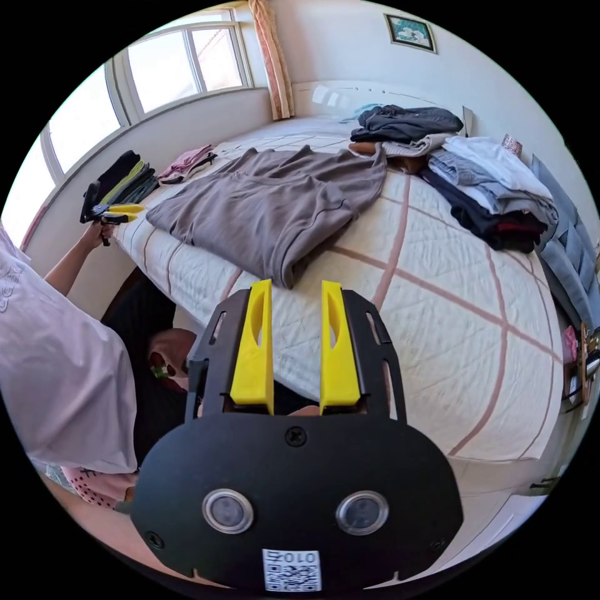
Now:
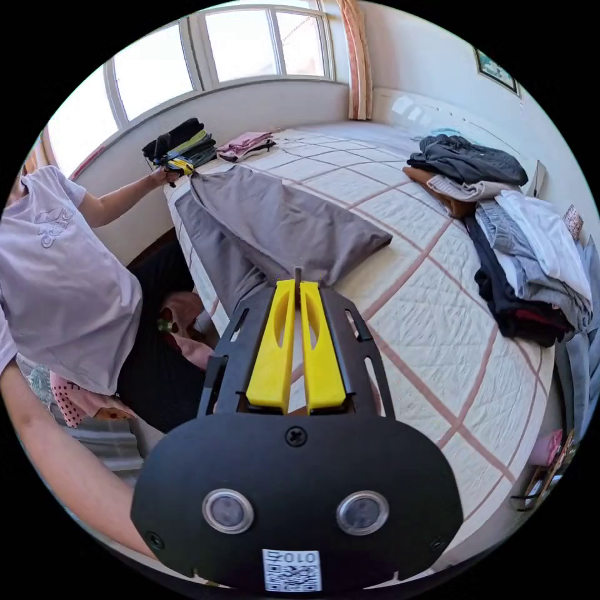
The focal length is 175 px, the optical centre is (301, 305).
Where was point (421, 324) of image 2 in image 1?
[436, 256]
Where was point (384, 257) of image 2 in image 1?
[376, 215]
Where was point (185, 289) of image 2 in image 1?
[165, 327]
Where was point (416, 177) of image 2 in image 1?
[364, 150]
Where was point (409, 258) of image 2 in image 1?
[395, 211]
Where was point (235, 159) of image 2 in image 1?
[181, 179]
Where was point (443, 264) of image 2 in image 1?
[423, 209]
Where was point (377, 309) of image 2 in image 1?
[397, 255]
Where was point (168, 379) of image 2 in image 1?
hidden
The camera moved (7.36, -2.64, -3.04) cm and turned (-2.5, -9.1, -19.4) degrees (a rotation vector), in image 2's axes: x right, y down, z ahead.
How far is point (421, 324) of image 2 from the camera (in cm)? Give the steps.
In image 1: (436, 256)
Lens distortion: too large to triangulate
Depth: about 18.7 cm
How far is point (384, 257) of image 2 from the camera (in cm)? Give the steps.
In image 1: (376, 215)
Lens distortion: too large to triangulate
Depth: about 24.2 cm
